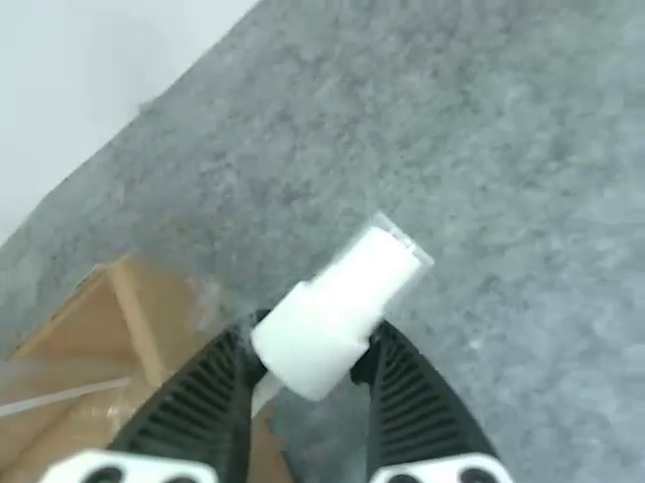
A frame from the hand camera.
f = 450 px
> Which is nearer in depth, point (356, 446) or point (373, 78)? Tell me briefly.
It's point (356, 446).
> Camera distance of point (46, 22) (meters)? Tell me briefly.
It's 0.17 metres away.
> Let me know the depth of point (228, 278). Use meters. Tell me briefly.
About 0.18 metres from the camera.
> Point (614, 29) is how far from the camera (meters)? Tell me briefly.
It's about 0.13 metres away.
> What's the z-distance of point (594, 338) from the camera (meters)? Tell me briefly.
Depth: 0.12 metres.
> distance camera point (28, 393)
Use meters. Tell me briefly.
Its depth is about 0.15 metres.
